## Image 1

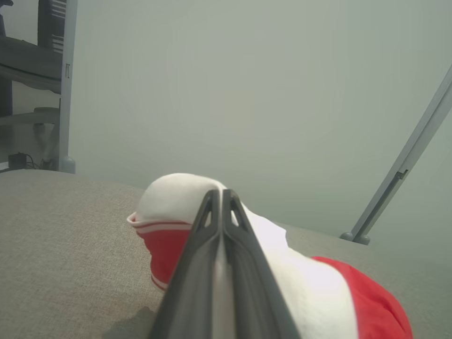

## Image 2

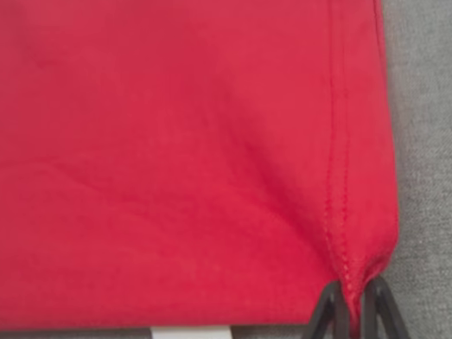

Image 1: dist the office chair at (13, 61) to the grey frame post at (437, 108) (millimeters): 1412
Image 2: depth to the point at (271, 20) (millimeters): 167
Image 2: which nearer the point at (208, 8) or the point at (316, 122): point at (316, 122)
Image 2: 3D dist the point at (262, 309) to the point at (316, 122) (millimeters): 57
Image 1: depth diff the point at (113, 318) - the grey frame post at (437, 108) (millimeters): -447
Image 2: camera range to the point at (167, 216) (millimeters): 142
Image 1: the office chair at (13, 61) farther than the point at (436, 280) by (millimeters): 382
